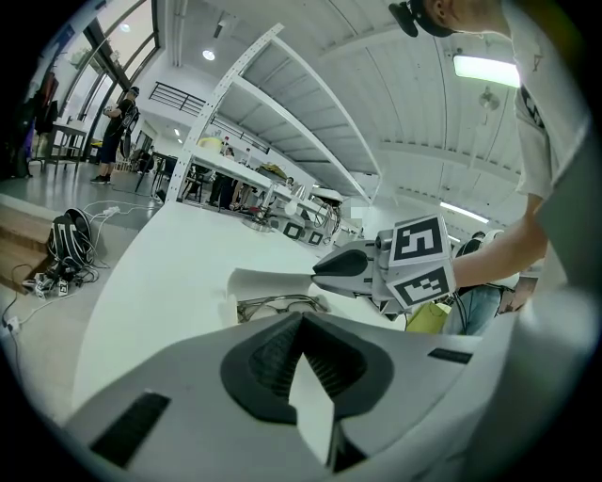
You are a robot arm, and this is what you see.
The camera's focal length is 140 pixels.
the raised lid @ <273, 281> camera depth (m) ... 0.210
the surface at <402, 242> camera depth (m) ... 0.139
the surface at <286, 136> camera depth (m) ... 0.957
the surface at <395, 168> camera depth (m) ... 2.896
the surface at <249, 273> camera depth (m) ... 0.189
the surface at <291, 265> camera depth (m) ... 0.423
